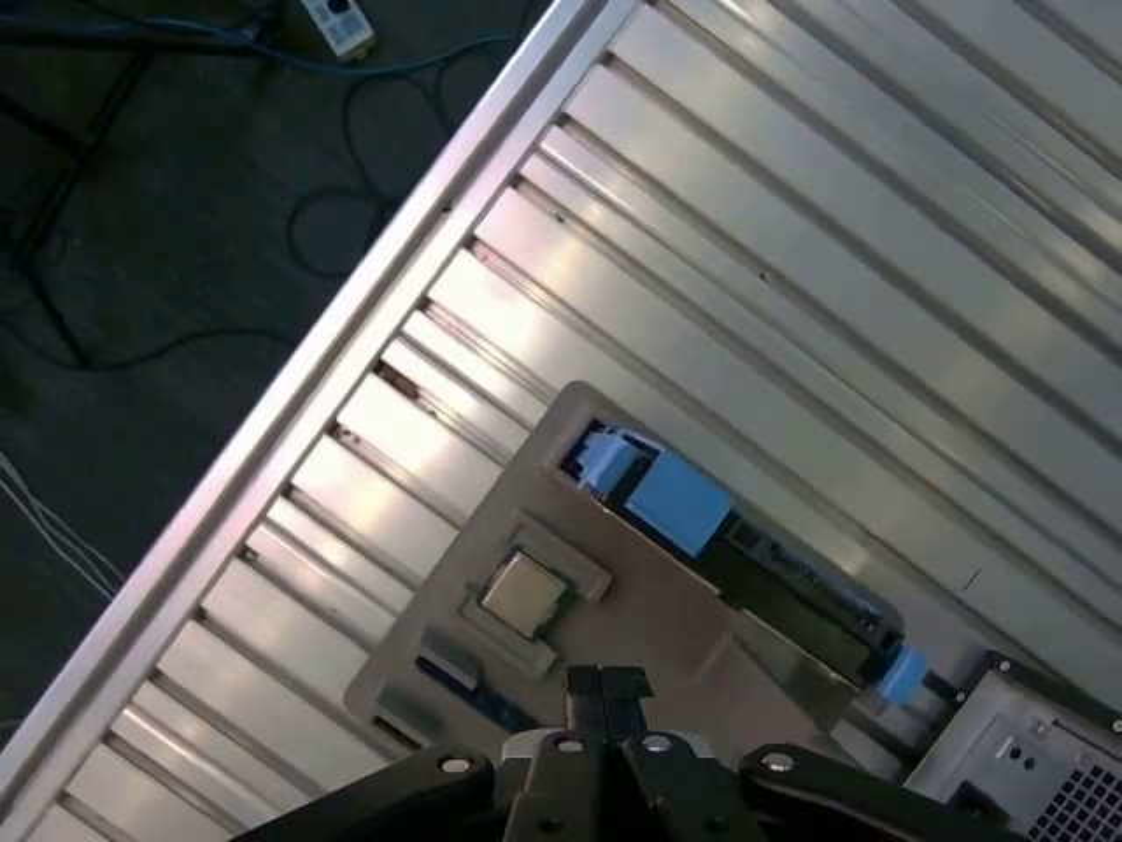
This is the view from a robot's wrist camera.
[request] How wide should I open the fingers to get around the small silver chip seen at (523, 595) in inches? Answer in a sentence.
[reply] The physical width of the small silver chip seen at (523, 595) comes out to 1.3 inches.
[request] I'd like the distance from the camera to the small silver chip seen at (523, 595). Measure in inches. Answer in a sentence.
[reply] From the viewpoint of this photo, the small silver chip seen at (523, 595) is 13.5 inches away.
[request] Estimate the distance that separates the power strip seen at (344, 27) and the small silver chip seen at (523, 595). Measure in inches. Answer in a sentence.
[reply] Going straight from the power strip seen at (344, 27) to the small silver chip seen at (523, 595) covers 46.5 inches.
